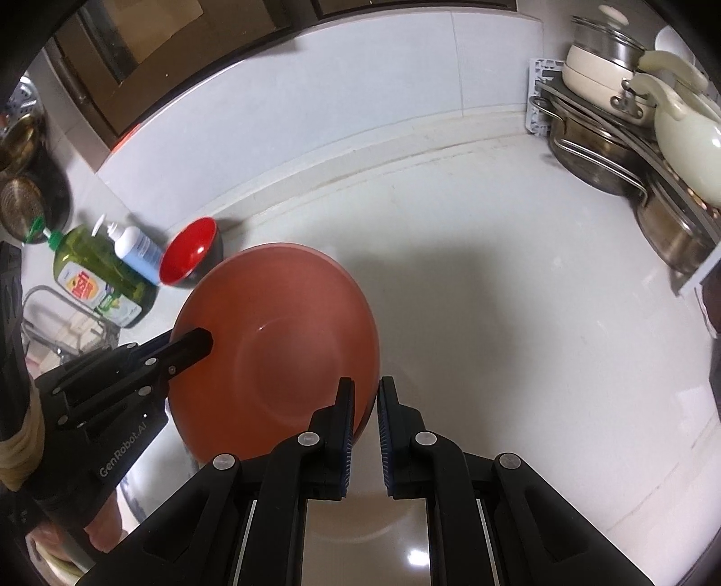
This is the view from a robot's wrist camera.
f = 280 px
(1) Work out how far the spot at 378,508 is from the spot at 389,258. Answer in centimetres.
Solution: 25.2 cm.
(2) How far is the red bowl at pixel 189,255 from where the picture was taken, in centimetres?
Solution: 36.4 cm.
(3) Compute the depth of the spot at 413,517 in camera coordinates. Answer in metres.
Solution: 0.182 m.
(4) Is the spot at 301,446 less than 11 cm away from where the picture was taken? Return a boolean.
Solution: True
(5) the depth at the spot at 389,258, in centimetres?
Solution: 30.5 cm.
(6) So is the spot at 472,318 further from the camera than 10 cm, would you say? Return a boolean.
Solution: True
